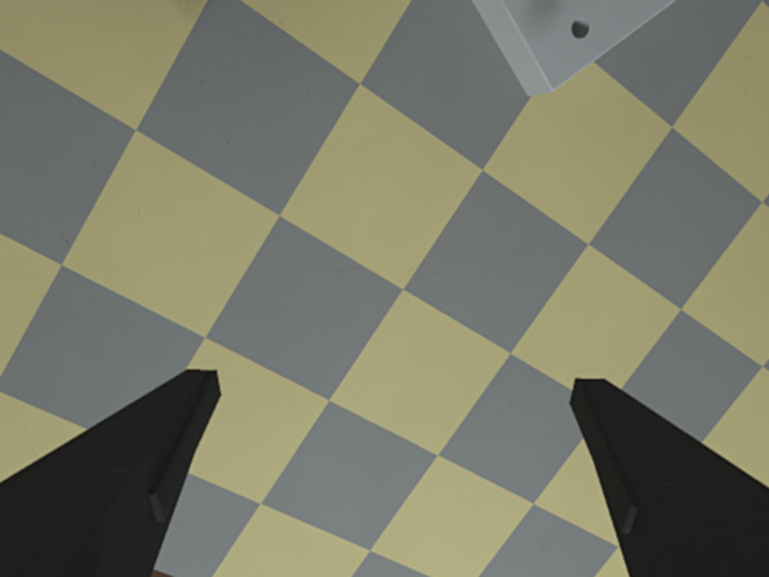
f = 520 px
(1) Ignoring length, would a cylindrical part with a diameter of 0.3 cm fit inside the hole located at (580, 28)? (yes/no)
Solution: yes
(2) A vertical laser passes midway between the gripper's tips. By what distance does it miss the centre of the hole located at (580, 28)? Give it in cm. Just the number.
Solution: 10.4
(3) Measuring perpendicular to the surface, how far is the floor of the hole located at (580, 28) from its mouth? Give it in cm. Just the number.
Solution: 0.6
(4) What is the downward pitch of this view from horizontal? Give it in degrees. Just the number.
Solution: 71
